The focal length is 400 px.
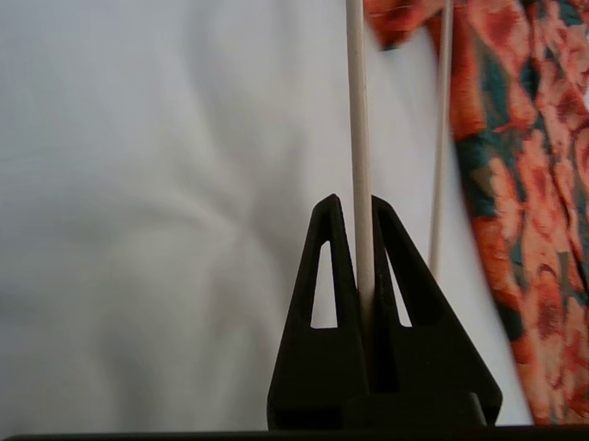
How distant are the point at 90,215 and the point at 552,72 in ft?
1.60

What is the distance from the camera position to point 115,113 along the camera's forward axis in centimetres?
11.9

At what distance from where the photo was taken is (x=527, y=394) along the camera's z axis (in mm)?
282

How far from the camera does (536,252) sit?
0.33m

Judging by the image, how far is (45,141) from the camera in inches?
4.13

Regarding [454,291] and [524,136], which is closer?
[454,291]

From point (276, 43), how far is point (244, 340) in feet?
0.41

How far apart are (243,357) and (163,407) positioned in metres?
0.03

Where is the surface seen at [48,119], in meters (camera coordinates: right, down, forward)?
(-0.064, -0.027, 0.106)

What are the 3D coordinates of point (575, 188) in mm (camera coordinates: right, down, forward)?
(341, -39, 458)

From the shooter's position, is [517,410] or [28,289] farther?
[517,410]

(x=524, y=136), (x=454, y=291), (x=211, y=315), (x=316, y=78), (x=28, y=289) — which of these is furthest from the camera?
(x=524, y=136)

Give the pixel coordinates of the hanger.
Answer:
(361, 153)

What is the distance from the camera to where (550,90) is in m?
0.43

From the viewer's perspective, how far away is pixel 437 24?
24.9 centimetres

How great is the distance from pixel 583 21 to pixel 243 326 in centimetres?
65.1

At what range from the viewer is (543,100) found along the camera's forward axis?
0.42m

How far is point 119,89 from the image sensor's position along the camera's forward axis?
0.399 feet
